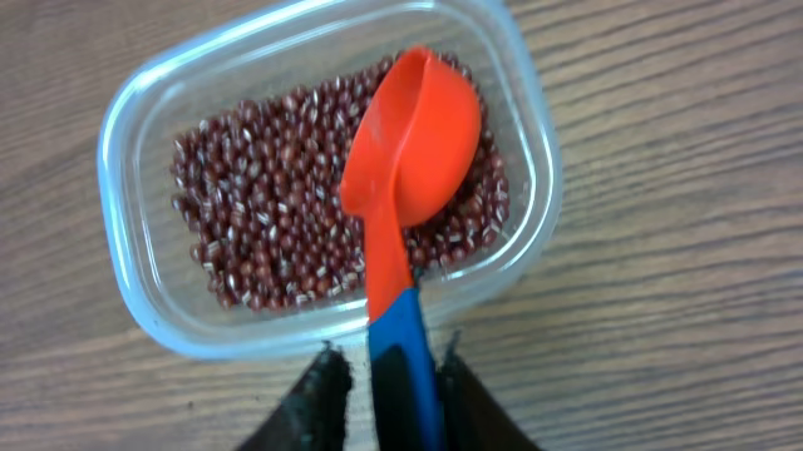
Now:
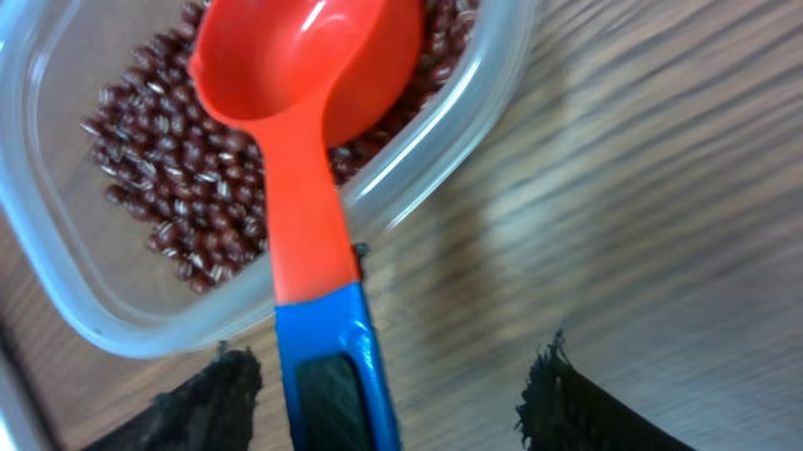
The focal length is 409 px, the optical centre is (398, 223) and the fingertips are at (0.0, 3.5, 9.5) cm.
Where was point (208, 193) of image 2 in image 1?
[258, 231]
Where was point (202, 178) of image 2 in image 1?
[258, 217]
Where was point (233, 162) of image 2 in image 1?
[287, 214]
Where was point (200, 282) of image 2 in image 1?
[228, 299]
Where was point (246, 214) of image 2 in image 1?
[282, 258]
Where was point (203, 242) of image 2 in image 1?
[240, 267]
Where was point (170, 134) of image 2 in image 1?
[244, 174]
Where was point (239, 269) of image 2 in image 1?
[268, 304]
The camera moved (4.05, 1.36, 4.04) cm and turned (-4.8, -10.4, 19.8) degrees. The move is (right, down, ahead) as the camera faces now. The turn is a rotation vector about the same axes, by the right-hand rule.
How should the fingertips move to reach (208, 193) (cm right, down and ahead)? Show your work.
Match in image 1: (258, 231)
Lens distortion: small
Corrected for the turn = (258, 231) rotated by (4.8, 10.4, -19.8) degrees = (340, 230)
Disparity in x = 340 - 208 = 132 px
Pixels from centre = 340 - 398 = -58 px
Depth = (focal length · move right - pixels from centre · move ahead) / disparity = (409 · 4.05 - (-58) · 4.04) / 132 = (1656.45 - (-234.32)) / 132 = 1890.77 / 132 = 14.3 cm
Right of the camera = (x - centre x) · depth / focal length = (208 - 398) · 14.3 / 409 = -6.6 cm
Down from the camera = (y - centre y) · depth / focal length = (193 - 223) · 14.3 / 409 = -1.0 cm
Offset = (right, down, depth) - fingertips = (-6.6, -1.0, 14.3) - (0.0, 3.5, 9.5) = (-6.6, -4.5, 4.8) cm
Would the fingertips close on that exact spot? no
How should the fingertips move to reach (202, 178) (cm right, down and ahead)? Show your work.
Match in image 1: (258, 217)
Lens distortion: small
Corrected for the turn = (258, 217) rotated by (4.8, 10.4, -19.8) degrees = (336, 218)
Disparity in x = 336 - 202 = 134 px
Pixels from centre = 336 - 398 = -62 px
Depth = (focal length · move right - pixels from centre · move ahead) / disparity = (409 · 4.05 - (-62) · 4.04) / 134 = (1656.45 - (-250.48)) / 134 = 1906.93 / 134 = 14.2 cm
Right of the camera = (x - centre x) · depth / focal length = (202 - 398) · 14.2 / 409 = -6.8 cm
Down from the camera = (y - centre y) · depth / focal length = (178 - 223) · 14.2 / 409 = -1.6 cm
Offset = (right, down, depth) - fingertips = (-6.8, -1.6, 14.2) - (0.0, 3.5, 9.5) = (-6.8, -5.1, 4.7) cm
Would the fingertips close on that exact spot? no
